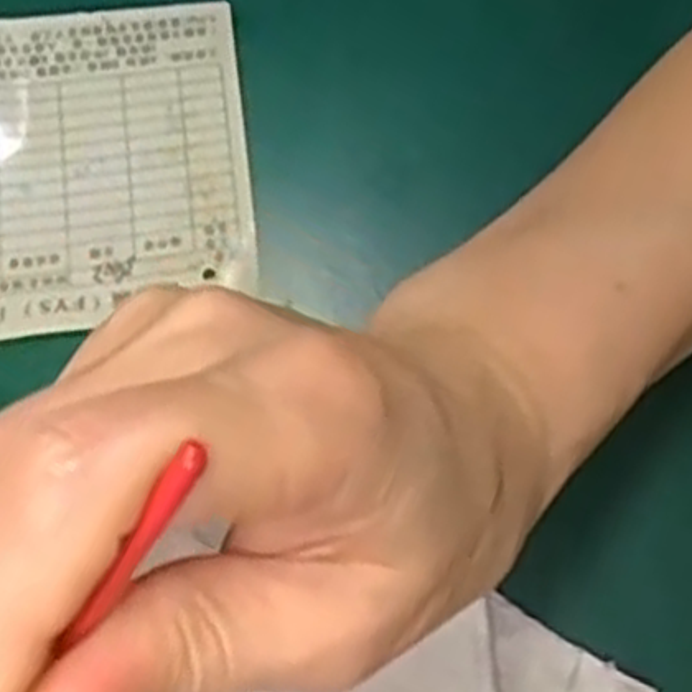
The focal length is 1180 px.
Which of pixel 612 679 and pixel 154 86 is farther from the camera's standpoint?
pixel 154 86

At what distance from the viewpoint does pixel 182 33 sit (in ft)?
1.010

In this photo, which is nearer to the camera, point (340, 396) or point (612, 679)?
point (340, 396)

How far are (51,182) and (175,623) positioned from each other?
168mm

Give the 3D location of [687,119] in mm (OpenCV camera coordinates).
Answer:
(71, -47, 243)

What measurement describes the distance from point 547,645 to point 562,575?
2.0 centimetres

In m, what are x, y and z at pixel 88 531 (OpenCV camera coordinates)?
(-0.029, 0.021, 0.134)

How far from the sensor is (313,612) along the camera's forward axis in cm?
16.9

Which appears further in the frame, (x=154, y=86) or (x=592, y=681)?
(x=154, y=86)

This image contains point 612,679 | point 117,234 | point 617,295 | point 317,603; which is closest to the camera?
point 317,603

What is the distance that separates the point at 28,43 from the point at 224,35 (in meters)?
0.052

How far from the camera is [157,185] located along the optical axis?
0.295 metres

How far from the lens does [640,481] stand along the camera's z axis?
0.950 ft

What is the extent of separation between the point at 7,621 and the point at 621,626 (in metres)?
0.169

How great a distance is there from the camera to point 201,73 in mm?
304

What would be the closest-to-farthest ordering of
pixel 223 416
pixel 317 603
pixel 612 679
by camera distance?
1. pixel 223 416
2. pixel 317 603
3. pixel 612 679

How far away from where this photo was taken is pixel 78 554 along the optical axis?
135mm

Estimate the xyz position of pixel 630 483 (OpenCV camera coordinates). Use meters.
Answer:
(0.069, 0.033, 0.289)

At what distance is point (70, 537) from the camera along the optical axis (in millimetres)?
134

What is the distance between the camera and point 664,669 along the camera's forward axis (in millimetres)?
260

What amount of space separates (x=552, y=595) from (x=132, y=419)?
0.160 metres

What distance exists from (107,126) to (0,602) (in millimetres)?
189

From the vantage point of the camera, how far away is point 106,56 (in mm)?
306
